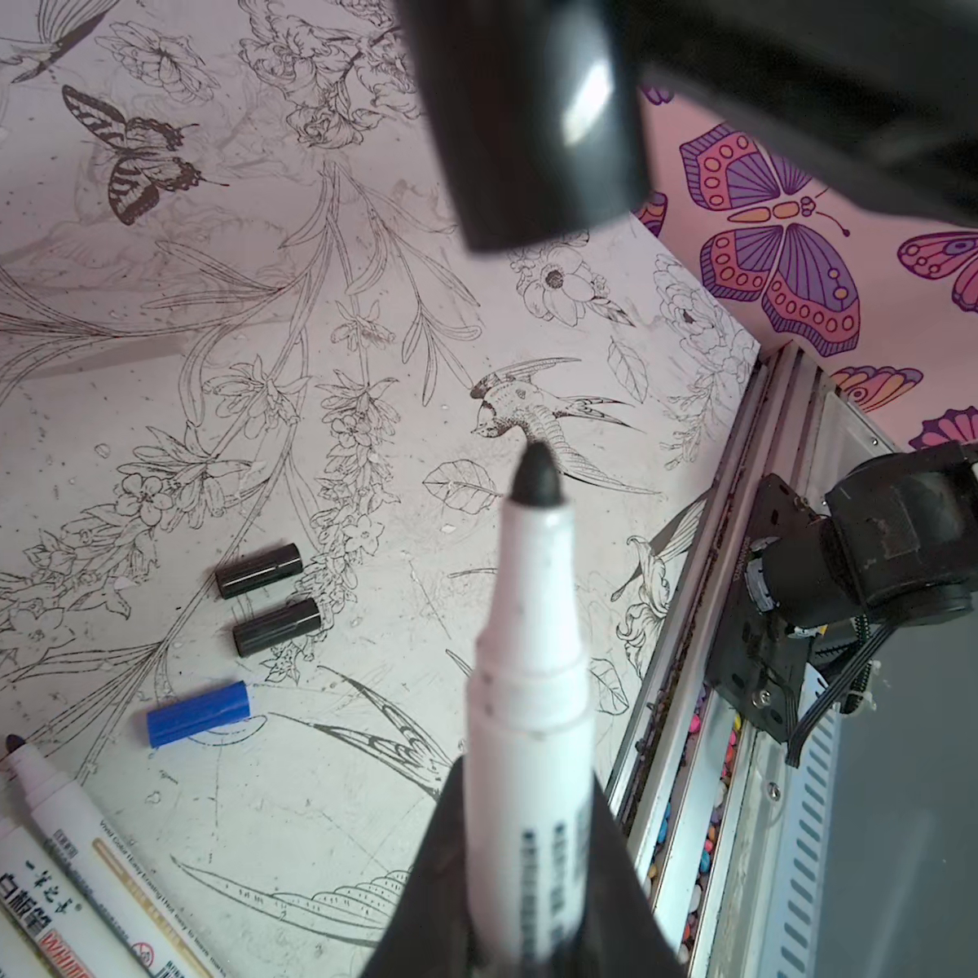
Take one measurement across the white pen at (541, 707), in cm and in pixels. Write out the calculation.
Actual size ≈ 1.3 cm
Edges: (468, 706), (594, 709)
Size in the image = √((594 − 468)² + (709 − 706)²) = 126 px
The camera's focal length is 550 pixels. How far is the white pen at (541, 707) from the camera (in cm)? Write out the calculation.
Depth = focal length × actual size / size in the image = 550 × 1.3 / 126 = 5.7 cm
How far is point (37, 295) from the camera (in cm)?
25.4
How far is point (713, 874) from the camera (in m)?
0.303
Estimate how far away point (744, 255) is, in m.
0.575
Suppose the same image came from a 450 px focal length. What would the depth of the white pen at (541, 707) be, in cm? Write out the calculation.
Depth = focal length × actual size / size in the image = 450 × 1.3 / 126 = 4.6 cm
